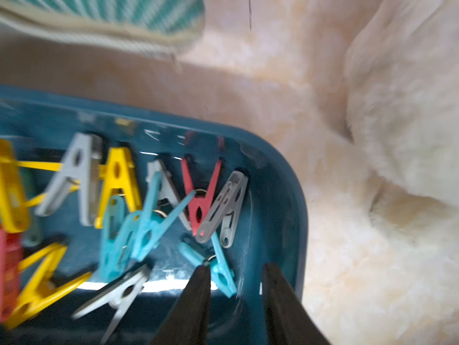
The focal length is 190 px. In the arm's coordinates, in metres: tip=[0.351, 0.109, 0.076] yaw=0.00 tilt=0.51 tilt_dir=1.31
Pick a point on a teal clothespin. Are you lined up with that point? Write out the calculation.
Teal clothespin: pixel (221, 269)
Where the gripper would land: (224, 239)
Gap right in the picture ~ -0.002 m
Gap up in the picture ~ -0.020 m
Picture right, in the arm's axes = (cos(yaw), sin(yaw)) = (cos(0.00), sin(0.00)) = (1.000, 0.000)
Picture up, in the arm's axes = (-sin(yaw), cos(yaw)) = (0.000, 1.000)
Move = gap right * picture right + gap up * picture up = -0.002 * (1.000, 0.000) + (-0.020) * (0.000, 1.000) = (-0.002, -0.020) m
Target = tip + move = (0.351, 0.109) + (-0.002, -0.020) = (0.349, 0.089) m
Distance to move = sqrt((-0.002)**2 + (-0.020)**2) = 0.02010 m
Lined up (within 0.02 m)? 0.02010 >= 0.02, so no
